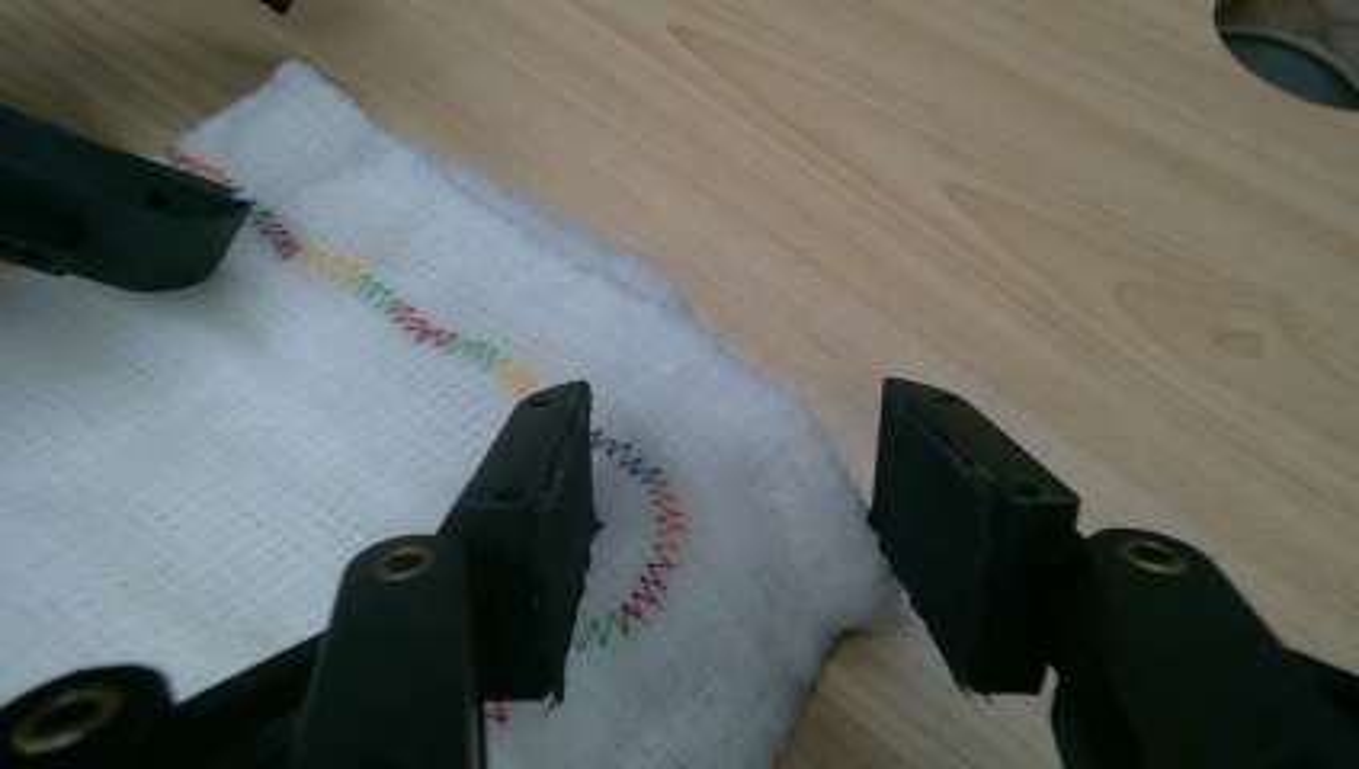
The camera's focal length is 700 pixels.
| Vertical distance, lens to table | 11.4cm |
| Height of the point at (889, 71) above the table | 0.0cm |
